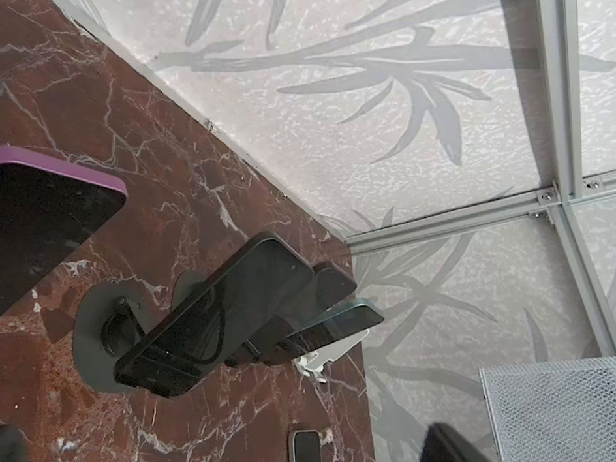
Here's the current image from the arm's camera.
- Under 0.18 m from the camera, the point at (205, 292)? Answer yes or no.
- No
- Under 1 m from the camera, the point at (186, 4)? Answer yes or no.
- Yes
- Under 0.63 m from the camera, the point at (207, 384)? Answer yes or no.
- Yes
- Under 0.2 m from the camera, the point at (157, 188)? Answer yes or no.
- No
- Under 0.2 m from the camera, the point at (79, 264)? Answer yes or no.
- No
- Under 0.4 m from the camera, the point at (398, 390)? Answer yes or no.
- No
